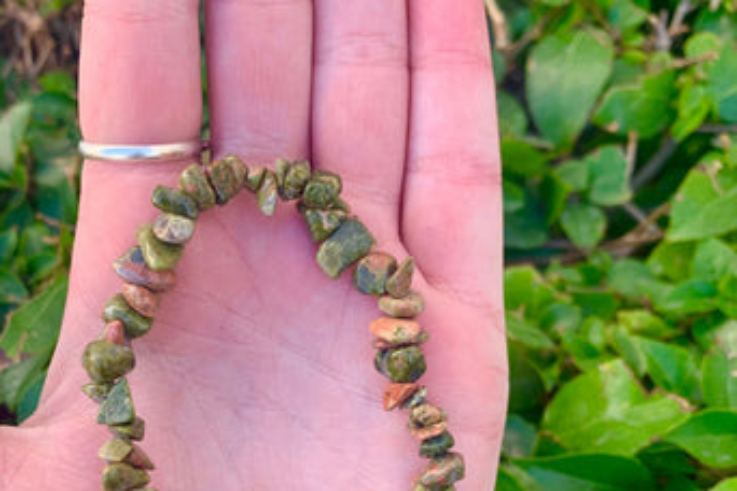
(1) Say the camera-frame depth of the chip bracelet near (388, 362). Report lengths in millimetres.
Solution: 270 millimetres
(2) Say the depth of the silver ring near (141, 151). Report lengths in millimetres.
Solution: 265 millimetres
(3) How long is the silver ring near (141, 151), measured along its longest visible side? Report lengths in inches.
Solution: 0.8 inches
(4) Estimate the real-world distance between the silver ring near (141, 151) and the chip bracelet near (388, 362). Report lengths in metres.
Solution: 0.056 metres
